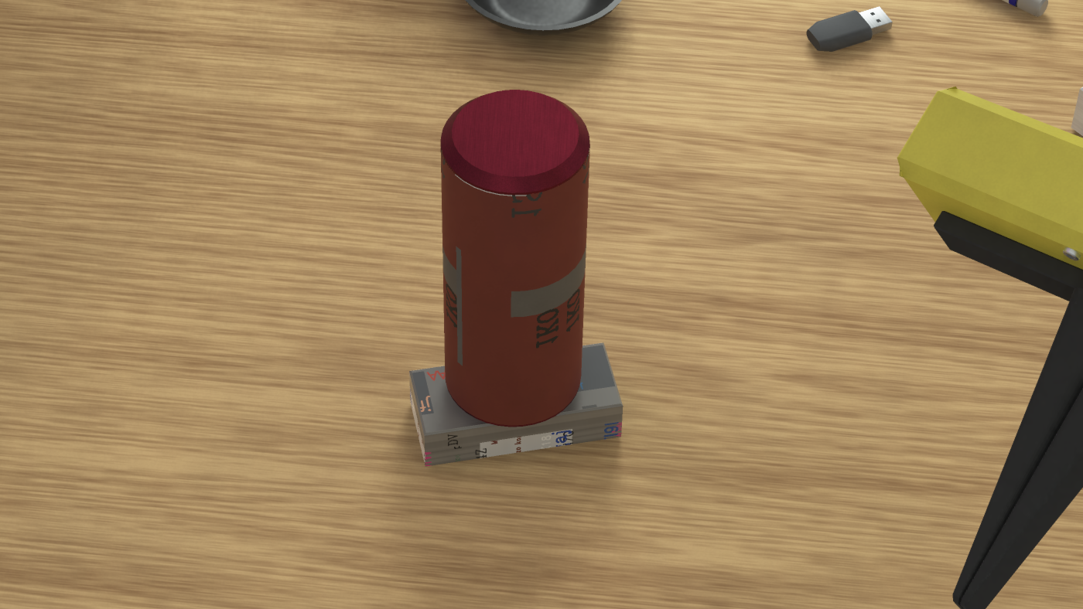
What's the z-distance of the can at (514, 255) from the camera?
approx. 36.5 inches

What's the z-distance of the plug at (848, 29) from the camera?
approx. 46.6 inches

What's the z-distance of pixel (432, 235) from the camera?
approx. 43.4 inches

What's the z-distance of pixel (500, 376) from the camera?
approx. 38.5 inches

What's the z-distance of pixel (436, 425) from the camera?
approx. 39.5 inches

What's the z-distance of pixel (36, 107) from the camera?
approx. 45.3 inches

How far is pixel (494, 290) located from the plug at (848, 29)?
approx. 12.2 inches

